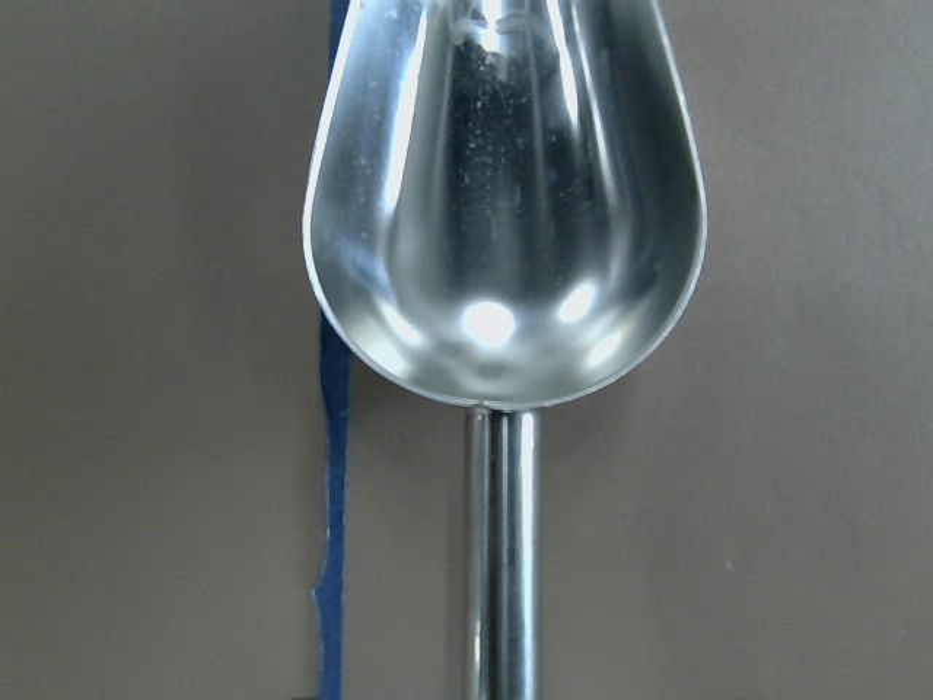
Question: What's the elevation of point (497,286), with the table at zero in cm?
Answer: 1.8

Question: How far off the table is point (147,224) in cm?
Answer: 0.0

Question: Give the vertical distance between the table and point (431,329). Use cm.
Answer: 2.5

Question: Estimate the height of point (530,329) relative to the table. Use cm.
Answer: 2.2

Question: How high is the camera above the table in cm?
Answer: 20.8

